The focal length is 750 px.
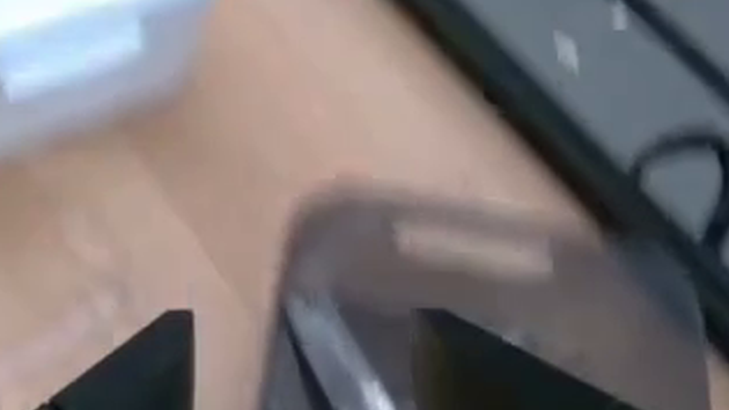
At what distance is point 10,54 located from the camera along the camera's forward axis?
0.809 feet

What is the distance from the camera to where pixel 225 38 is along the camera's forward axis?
14.29 inches

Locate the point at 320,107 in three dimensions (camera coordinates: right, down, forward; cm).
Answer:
(-2.3, -4.6, 36.0)

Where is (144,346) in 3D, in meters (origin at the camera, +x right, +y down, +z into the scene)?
(-0.026, 0.017, 0.087)

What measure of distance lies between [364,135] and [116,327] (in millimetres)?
146

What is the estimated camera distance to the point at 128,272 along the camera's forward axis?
30.1cm

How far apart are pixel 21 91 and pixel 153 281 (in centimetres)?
9.3

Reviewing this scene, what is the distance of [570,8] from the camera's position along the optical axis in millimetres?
1659

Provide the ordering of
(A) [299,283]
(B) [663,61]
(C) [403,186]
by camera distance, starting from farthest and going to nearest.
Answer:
(B) [663,61] → (C) [403,186] → (A) [299,283]

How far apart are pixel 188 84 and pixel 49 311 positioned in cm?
12.5

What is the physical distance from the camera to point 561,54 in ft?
5.224

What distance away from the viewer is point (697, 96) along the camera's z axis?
163.6 centimetres

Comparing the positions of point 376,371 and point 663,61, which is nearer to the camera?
point 376,371

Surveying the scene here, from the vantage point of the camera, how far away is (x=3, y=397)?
267 millimetres

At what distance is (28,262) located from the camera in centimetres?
29.1

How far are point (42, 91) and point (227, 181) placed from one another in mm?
90

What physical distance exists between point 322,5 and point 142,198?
143mm

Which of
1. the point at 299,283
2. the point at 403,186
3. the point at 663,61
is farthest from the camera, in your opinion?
the point at 663,61

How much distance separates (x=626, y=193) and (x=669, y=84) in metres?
1.374

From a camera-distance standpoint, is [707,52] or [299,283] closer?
[299,283]

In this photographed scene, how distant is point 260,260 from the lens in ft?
1.048

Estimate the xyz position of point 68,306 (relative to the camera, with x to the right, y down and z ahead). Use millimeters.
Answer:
(-120, 41, 288)
